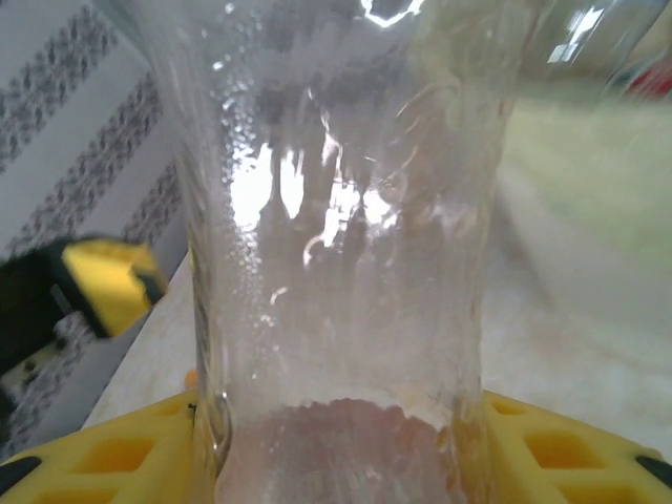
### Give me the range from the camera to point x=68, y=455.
around 6.5cm

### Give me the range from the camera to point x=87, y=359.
around 74.3cm

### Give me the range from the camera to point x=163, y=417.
around 7.8cm

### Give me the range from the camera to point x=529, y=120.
around 16.2cm

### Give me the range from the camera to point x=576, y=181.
around 17.0cm

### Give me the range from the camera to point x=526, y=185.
around 20.7cm

